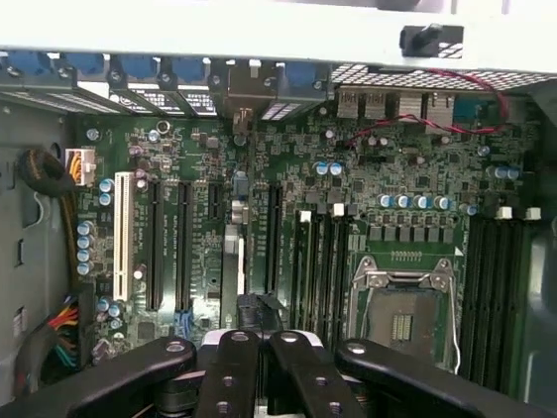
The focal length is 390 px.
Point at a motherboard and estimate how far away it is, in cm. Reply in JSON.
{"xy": [335, 227], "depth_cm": 27.0}
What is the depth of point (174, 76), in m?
0.155
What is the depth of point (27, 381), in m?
0.205
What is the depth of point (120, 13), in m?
0.114
